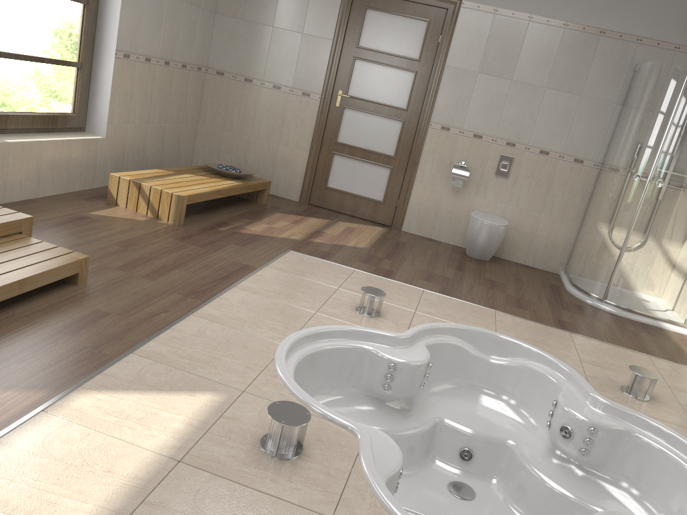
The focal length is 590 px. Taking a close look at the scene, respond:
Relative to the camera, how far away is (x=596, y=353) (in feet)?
12.0

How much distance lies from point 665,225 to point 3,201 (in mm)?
4616

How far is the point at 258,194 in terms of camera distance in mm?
5511

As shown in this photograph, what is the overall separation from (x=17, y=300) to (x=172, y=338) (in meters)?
0.70

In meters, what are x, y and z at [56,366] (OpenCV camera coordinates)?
(-1.05, 0.40, 2.18)

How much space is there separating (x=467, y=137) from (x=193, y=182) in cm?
250

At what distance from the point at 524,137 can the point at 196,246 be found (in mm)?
3136

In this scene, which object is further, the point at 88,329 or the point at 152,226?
the point at 152,226

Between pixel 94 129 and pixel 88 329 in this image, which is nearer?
pixel 88 329

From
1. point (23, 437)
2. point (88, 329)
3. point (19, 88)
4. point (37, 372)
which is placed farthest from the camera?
point (19, 88)

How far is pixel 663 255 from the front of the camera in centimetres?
447

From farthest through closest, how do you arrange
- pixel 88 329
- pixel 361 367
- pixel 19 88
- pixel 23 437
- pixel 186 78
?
pixel 186 78
pixel 19 88
pixel 361 367
pixel 88 329
pixel 23 437

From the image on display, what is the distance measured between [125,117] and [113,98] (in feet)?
0.77

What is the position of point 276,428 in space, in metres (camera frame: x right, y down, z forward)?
(-0.22, 0.56, 1.97)

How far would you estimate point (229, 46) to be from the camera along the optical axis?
5.80 meters

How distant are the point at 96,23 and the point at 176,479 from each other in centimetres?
386

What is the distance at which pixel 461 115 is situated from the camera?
543cm

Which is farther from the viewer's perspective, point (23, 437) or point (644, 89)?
point (644, 89)

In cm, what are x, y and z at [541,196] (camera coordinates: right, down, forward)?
(180, -56, 542)

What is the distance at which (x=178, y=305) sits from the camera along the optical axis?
2.93 metres

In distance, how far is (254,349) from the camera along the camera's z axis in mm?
2668

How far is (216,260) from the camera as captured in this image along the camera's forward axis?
12.2ft

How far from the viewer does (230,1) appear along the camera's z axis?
5703 millimetres
